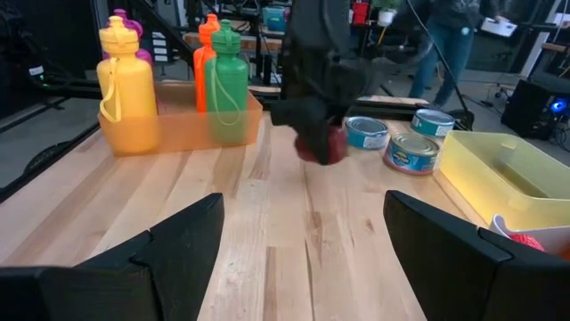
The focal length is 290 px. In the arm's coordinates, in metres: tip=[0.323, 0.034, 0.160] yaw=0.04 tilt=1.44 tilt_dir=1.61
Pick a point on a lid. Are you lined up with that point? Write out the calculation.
Lid: pixel (226, 39)
Where the gripper would land if it went straight down: below the image
Gap right in the image ≈ -0.102 m
Gap up in the image ≈ 0.398 m
Image right, in the arm's axes = (cos(yaw), sin(yaw)) = (cos(0.04), sin(0.04)) = (0.999, 0.040)
Image up, in the arm's axes = (-sin(yaw), cos(yaw)) = (-0.040, 0.999)
Move = gap right · image right + gap up · image up = -0.102 · (0.999, 0.040) + 0.398 · (-0.040, 0.999) = (-0.118, 0.394) m
Goal = tip + move = (0.323, 0.034) + (-0.118, 0.394) = (0.205, 0.428) m
Distance to move = √((-0.118)² + 0.394²) = 0.411 m
Lined up (within 0.02 m)? 0.411 ≥ 0.02, so no
